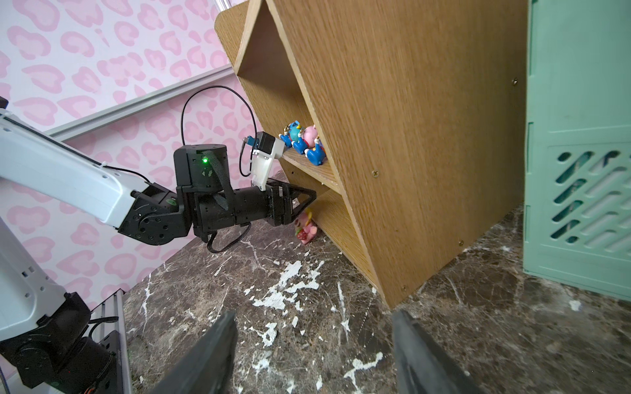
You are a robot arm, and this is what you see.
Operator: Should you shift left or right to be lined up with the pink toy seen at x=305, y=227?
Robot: left
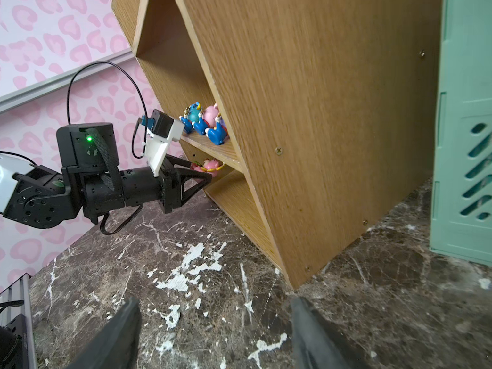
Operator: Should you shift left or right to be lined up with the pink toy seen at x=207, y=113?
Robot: left
